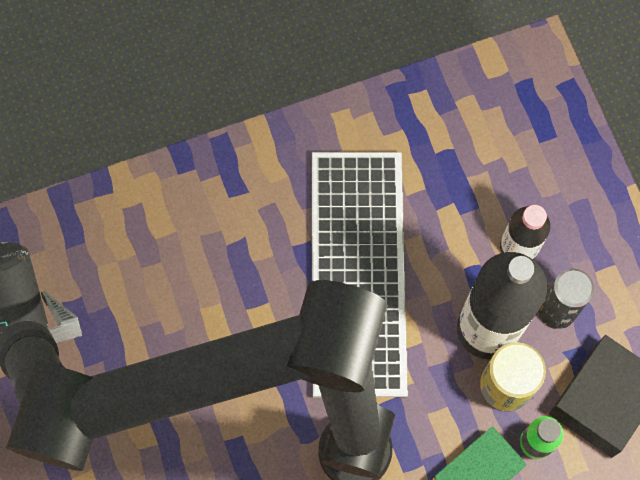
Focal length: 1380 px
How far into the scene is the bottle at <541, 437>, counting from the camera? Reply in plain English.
From the lens, the bottle at <541, 437> is about 1.8 m away.
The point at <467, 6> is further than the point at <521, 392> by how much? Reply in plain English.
Compared with the point at <521, 392>, the point at <467, 6> is farther from the lens by 1.2 m.
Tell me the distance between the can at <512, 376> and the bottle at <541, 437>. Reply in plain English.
The actual distance between the can at <512, 376> and the bottle at <541, 437> is close to 0.1 m.
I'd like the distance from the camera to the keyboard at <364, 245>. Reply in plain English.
Measured from the camera, the keyboard at <364, 245> is 2.0 m away.
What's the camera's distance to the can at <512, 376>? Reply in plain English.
The estimated depth of the can at <512, 376> from the camera is 1.8 m.
